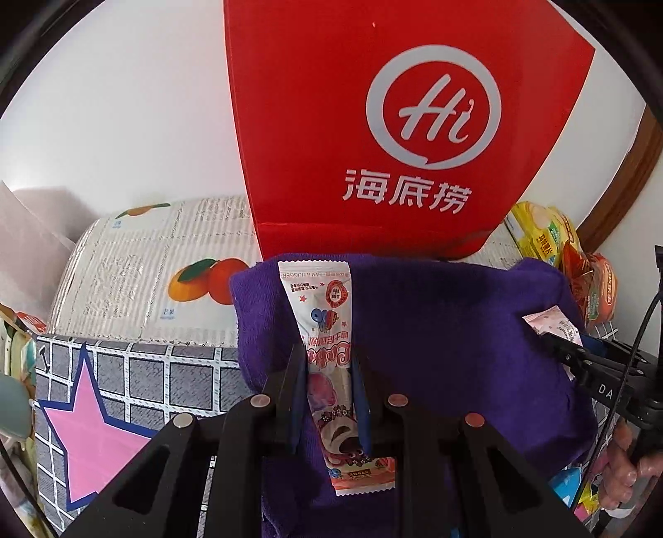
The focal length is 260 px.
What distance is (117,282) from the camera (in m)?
0.203

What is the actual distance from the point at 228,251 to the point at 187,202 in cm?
10.7

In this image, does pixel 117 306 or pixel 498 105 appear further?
pixel 117 306

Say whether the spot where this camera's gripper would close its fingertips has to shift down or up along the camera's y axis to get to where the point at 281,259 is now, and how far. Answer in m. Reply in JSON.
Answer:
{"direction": "up", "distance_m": 0.056}

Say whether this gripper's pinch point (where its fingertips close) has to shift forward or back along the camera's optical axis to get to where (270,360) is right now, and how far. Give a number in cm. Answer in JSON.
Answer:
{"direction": "forward", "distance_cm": 2.2}

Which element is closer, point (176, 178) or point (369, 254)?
point (369, 254)

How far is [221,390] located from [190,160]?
0.241 m

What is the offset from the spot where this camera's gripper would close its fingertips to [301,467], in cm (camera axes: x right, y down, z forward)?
(-1.7, 8.7, 1.1)

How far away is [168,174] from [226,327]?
20.3cm

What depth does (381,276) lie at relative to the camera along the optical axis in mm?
198

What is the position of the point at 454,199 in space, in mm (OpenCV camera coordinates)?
(96, -67, 166)

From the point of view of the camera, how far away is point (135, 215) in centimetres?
25.1

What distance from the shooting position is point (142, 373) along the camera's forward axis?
161 millimetres

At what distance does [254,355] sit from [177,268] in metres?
0.139

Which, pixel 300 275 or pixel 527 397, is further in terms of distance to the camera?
pixel 527 397

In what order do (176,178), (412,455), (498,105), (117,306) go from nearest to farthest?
(412,455), (498,105), (117,306), (176,178)

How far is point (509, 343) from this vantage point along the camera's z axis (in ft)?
0.664

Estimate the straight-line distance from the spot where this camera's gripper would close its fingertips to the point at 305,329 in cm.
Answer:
2.6

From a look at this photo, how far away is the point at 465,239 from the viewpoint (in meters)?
0.211

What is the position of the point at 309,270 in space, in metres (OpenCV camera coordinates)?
(-0.008, -0.008, 0.121)

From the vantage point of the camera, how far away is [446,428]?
6.5cm

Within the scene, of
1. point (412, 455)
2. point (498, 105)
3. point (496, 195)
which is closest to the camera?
point (412, 455)

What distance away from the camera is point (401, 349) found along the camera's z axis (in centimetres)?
19.3

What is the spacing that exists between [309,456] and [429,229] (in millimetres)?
199

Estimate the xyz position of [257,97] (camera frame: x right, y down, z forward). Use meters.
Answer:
(-0.036, -0.099, 0.101)

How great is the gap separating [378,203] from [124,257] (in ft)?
0.894

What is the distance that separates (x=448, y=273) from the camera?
20.2 centimetres
